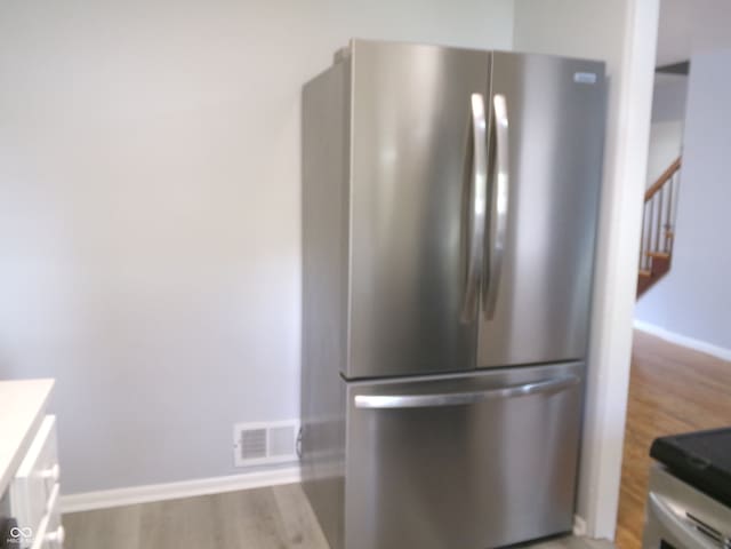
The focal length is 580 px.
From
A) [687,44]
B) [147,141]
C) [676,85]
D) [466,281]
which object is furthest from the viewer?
[676,85]

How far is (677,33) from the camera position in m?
4.25

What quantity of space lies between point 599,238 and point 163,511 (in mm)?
2120

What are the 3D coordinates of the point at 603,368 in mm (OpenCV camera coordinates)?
(914, 362, 2227)

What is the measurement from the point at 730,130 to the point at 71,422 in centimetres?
510

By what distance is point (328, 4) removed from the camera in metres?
2.51

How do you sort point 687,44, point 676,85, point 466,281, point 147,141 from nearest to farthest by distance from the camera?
point 466,281, point 147,141, point 687,44, point 676,85

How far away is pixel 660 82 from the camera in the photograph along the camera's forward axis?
6.34 meters

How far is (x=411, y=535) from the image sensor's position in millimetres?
2070

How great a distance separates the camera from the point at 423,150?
1.91 meters

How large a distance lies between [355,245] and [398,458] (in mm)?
757

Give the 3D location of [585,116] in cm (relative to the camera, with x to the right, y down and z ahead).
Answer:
(80, -57, 210)

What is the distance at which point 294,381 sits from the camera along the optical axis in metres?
2.70

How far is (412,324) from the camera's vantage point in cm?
198

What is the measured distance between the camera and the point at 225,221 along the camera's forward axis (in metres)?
2.51

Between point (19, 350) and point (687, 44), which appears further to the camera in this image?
point (687, 44)

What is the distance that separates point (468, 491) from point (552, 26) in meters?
1.93

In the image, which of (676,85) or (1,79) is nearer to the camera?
(1,79)

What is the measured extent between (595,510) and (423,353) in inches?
40.1

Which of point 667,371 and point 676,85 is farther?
point 676,85

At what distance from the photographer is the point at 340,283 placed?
2.02 metres

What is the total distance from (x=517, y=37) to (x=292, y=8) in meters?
1.06

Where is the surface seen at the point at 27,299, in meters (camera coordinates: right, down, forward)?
(-1.35, 0.10, 2.31)
